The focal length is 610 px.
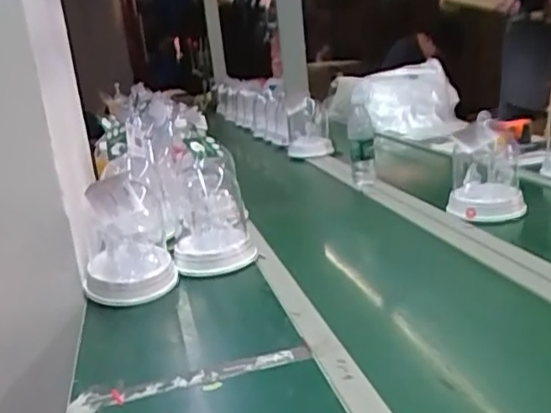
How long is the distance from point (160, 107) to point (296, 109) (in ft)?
1.527

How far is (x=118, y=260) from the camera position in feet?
3.314

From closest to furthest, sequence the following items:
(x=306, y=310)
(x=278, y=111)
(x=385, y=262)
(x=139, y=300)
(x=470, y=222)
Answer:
(x=306, y=310), (x=139, y=300), (x=470, y=222), (x=385, y=262), (x=278, y=111)

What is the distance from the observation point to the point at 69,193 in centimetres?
99.5

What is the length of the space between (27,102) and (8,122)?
0.131ft

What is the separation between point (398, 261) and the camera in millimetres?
1426

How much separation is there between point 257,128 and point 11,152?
1716mm

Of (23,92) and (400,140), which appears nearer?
(23,92)

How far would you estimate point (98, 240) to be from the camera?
100.2 centimetres

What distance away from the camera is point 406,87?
232.4 centimetres

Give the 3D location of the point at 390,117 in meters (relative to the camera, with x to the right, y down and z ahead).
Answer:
(0.441, -0.338, 2.319)

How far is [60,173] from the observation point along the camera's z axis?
3.247ft

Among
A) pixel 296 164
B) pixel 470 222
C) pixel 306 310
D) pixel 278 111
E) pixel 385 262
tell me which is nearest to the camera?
pixel 306 310

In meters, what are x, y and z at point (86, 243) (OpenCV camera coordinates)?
(-0.312, 0.062, 1.007)

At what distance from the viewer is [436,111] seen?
234.7 cm

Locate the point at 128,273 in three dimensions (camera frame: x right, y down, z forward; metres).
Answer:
(-0.242, 0.110, 1.006)

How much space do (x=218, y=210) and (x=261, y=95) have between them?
1.435 metres

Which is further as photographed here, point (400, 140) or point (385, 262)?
point (400, 140)

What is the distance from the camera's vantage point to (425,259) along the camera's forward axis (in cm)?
134.0

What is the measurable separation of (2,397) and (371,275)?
92.9 cm

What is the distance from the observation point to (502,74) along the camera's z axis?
275.2 cm

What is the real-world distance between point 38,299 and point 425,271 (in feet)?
2.727
